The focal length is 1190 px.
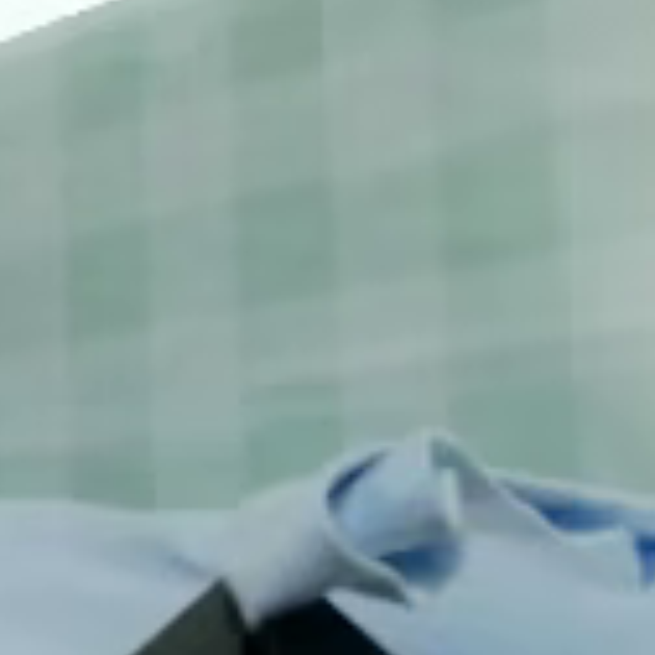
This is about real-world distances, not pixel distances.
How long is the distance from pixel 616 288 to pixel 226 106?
0.528 feet

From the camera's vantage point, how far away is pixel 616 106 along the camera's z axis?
1.229 feet

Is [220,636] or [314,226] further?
[314,226]

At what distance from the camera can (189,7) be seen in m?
0.454

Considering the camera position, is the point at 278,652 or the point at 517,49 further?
the point at 517,49

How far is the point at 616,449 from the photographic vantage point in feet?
1.177

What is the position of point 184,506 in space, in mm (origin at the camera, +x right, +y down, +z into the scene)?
(-52, 65, 426)

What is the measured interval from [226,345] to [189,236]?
4.5cm

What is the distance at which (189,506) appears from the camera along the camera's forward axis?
425 mm

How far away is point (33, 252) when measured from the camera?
475 mm

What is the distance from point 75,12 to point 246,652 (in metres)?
0.369

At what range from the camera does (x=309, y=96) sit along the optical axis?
425 millimetres

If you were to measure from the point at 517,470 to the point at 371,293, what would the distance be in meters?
0.077

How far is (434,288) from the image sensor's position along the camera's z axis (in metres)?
0.393

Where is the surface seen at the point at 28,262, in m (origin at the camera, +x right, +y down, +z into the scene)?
(-0.121, -0.026, 0.476)

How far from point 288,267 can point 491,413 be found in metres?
0.091

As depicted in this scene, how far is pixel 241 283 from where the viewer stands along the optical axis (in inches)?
16.82

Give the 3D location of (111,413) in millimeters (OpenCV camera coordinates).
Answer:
(-82, 33, 447)

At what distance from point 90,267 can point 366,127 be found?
0.407 feet

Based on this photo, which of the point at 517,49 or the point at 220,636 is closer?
the point at 220,636

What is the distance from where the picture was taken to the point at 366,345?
1.318ft
